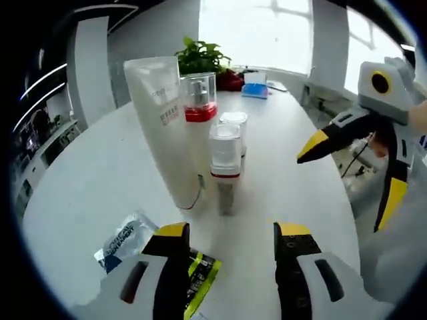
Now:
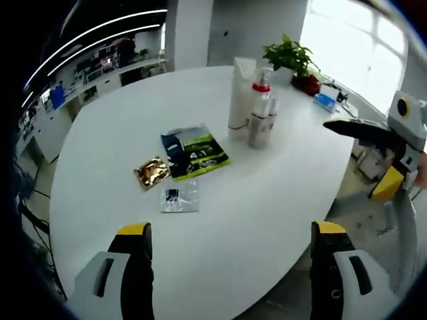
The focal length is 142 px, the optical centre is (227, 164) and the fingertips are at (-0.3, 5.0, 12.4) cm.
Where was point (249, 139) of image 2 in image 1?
[220, 207]
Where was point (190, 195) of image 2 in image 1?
out of view
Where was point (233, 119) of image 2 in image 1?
[181, 197]
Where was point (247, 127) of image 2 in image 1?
[205, 189]
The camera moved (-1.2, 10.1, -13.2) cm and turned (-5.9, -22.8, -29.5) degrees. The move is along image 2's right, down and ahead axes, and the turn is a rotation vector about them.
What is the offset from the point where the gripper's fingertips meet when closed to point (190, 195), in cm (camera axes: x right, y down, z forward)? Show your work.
Match in image 1: out of view, so can't triangulate
Depth ≈ 22.4 cm
Right of the camera ≈ -6.0 cm
Down from the camera ≈ 5.2 cm
Offset = (right, down, depth) - fingertips = (-6.0, 5.2, 22.4) - (-0.3, 5.0, 12.4) = (-5.7, 0.2, 10.0) cm
If I closed now, would that point be between the fingertips? no
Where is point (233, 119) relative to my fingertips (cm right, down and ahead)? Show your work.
Match in image 1: (181, 197)
Lens distortion: small
With the camera's turn undone = (181, 197) rotated by (5.9, 22.8, 29.5) degrees = (231, 170)
Disparity in y = 170 - 119 = 51 px
Pixels from centre = 170 - 164 = 6 px
Depth = (focal length · move down - pixels from centre · move ahead) / disparity = (142 · 10.1 - 6 · (-13.2)) / 51 = (1434.2 - (-79.2)) / 51 = 1513.4 / 51 = 29.7 cm
Right of the camera ≈ 1.3 cm
Down from the camera ≈ -9.7 cm
Offset = (right, down, depth) - fingertips = (1.3, -9.7, 29.7) - (-0.3, 5.0, 12.4) = (1.6, -14.7, 17.3) cm
If I closed now, would that point be between the fingertips? no
